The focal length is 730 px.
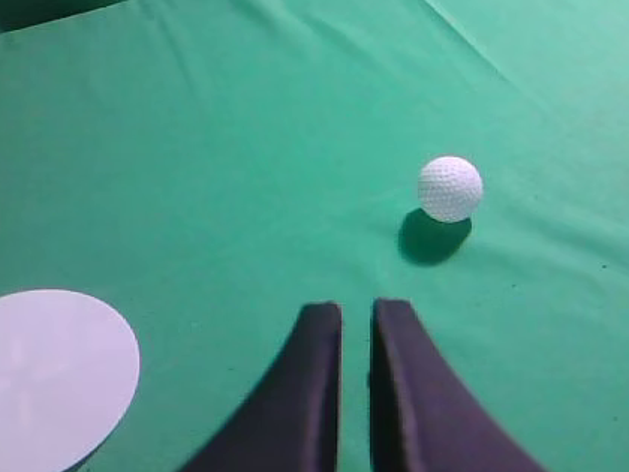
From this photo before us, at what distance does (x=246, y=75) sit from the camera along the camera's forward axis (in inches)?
23.43

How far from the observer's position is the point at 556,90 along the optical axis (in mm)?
534

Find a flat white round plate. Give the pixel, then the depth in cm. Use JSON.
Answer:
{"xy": [18, 387], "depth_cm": 40.1}

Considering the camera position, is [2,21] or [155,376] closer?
[155,376]

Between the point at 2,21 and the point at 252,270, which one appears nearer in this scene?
the point at 252,270

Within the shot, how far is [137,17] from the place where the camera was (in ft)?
2.244

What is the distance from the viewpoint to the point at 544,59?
56.3 cm

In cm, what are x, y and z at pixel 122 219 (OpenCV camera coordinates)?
(-12.6, -1.1, 49.2)

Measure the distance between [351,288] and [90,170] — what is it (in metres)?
0.223

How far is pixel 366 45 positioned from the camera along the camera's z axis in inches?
23.82

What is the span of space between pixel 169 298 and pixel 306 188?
11.6 cm

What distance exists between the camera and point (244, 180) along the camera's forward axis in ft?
1.655

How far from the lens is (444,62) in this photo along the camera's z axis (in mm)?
577

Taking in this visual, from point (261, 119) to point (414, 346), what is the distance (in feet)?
1.523

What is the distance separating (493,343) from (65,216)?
290 millimetres

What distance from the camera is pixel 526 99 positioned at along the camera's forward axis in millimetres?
529

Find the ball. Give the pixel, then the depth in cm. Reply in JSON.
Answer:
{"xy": [451, 189], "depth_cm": 42.7}

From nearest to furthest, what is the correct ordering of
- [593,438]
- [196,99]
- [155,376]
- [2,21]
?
[593,438] < [155,376] < [196,99] < [2,21]

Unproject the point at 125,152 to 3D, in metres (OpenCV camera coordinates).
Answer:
(-0.138, -0.062, 0.541)
